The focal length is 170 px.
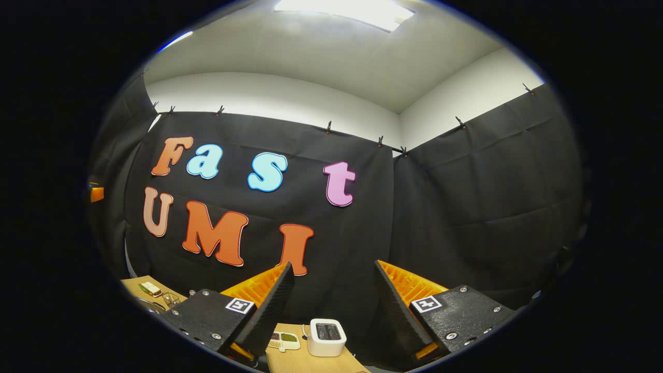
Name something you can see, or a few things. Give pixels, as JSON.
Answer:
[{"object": "flat packet", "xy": [284, 341]}, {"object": "white toaster", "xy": [326, 337]}]

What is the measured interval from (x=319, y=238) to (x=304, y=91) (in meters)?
2.102

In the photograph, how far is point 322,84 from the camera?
2049 mm

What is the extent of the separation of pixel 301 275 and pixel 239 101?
2.119 m

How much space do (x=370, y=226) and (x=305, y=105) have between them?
1.819m

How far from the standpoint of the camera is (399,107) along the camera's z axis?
7.530 feet

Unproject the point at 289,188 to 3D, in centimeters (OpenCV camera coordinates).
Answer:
(-20.2, 1.0, 79.2)

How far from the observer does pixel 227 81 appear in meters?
1.517

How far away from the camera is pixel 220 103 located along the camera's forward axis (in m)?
1.447

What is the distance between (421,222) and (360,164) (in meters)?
0.504

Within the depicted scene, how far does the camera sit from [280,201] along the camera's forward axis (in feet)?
2.488

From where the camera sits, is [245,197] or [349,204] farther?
[349,204]

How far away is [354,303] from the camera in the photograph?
67.3cm

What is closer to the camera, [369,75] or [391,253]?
[391,253]

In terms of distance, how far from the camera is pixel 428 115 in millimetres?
1772

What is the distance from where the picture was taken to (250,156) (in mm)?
780

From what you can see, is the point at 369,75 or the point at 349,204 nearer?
the point at 349,204

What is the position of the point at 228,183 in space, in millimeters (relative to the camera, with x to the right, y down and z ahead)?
(-500, -19, 697)
